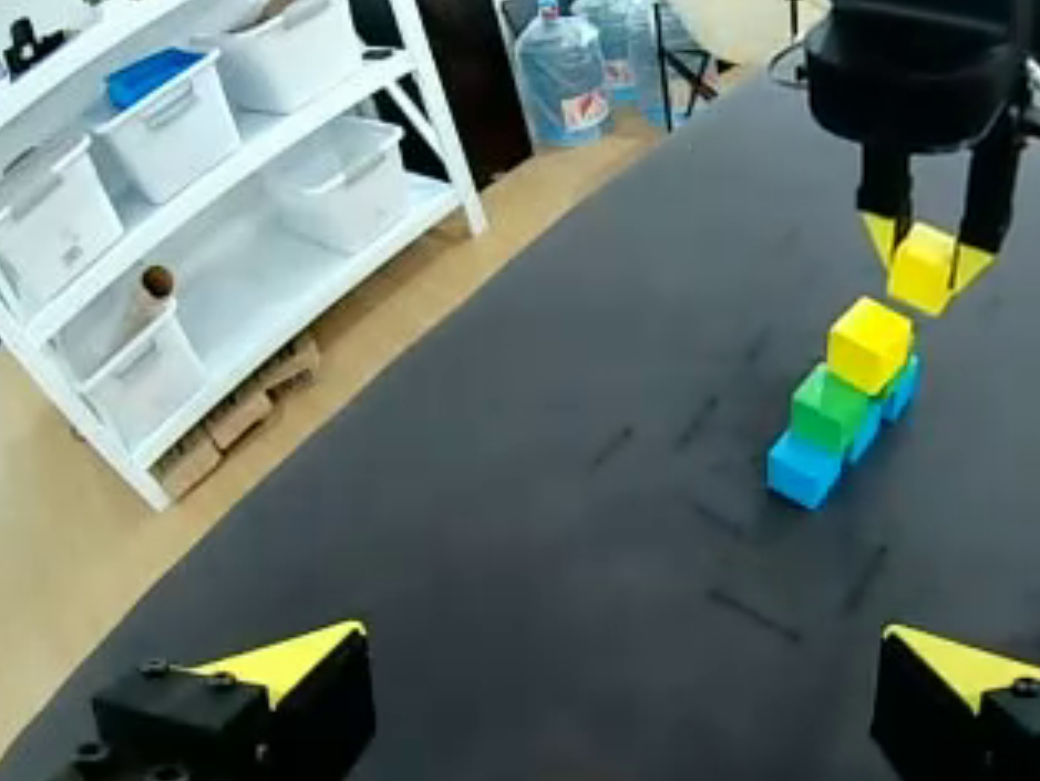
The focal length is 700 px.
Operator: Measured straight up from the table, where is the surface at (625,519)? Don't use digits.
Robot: Zero millimetres.
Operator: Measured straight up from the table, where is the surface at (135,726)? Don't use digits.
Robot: Two hundred sixty millimetres.
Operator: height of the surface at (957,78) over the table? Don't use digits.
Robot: Two hundred thirty-four millimetres.
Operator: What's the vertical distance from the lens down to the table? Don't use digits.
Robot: Three hundred twenty-three millimetres.
